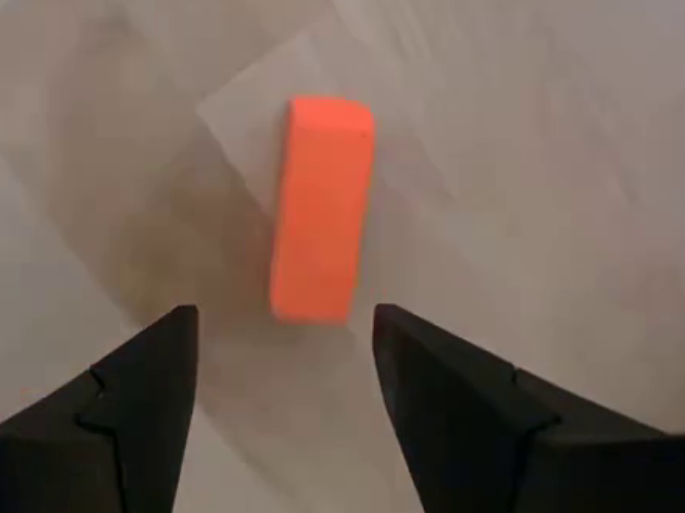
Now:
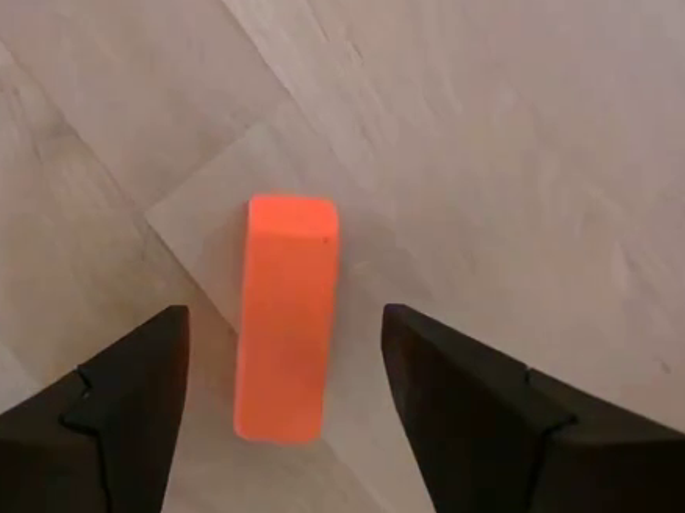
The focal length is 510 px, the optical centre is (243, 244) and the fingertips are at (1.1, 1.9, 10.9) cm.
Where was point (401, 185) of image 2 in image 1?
[427, 93]
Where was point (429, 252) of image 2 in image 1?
[448, 156]
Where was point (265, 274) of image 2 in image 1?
[304, 174]
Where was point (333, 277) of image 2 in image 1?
[366, 176]
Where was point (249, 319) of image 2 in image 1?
[287, 215]
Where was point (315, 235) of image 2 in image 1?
[350, 136]
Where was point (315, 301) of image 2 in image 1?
[348, 198]
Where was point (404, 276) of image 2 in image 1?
[424, 176]
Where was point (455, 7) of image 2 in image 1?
out of view
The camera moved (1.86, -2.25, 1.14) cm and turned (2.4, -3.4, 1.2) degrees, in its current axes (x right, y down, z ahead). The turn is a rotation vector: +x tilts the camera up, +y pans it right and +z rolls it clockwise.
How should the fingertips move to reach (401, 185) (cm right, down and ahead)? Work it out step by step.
Match in image 1: (427, 93)
Lens distortion: small
With the camera's turn undone = (427, 93) rotated by (-2.4, 3.4, -1.2) degrees = (457, 109)
Shift in y = 109 − 185 = -76 px
Pixels from centre = 109 − 244 = -135 px
Depth = (focal length × move down − pixels from centre × move ahead) / shift = (510 × (-2.25) − (-135) × 1.14) / (-76) = (-1147.5 − (-153.9)) / (-76) = -993.6 / (-76) = 13.1 cm
Right of the camera = (x − centre x) × depth / focal length = (401 − 243) × 13.1 / 510 = 4.1 cm
Down from the camera = (y − centre y) × depth / focal length = (185 − 244) × 13.1 / 510 = -1.5 cm
Offset = (right, down, depth) − fingertips = (4.1, -1.5, 13.1) − (1.1, 1.9, 10.9) = (3.0, -3.4, 2.2) cm
Is that point where the fingertips would close? no
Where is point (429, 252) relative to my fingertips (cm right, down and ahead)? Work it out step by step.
Match in image 1: (448, 156)
Lens distortion: small
With the camera's turn undone = (448, 156) rotated by (-2.4, 3.4, -1.2) degrees = (481, 171)
Shift in y = 171 − 252 = -81 px
Pixels from centre = 171 − 244 = -73 px
Depth = (focal length × move down − pixels from centre × move ahead) / shift = (510 × (-2.25) − (-73) × 1.14) / (-81) = (-1147.5 − (-83.22)) / (-81) = -1064.28 / (-81) = 13.1 cm
Right of the camera = (x − centre x) × depth / focal length = (429 − 243) × 13.1 / 510 = 4.8 cm
Down from the camera = (y − centre y) × depth / focal length = (252 − 244) × 13.1 / 510 = 0.2 cm
Offset = (right, down, depth) − fingertips = (4.8, 0.2, 13.1) − (1.1, 1.9, 10.9) = (3.7, -1.7, 2.2) cm
Is that point where the fingertips would close? no
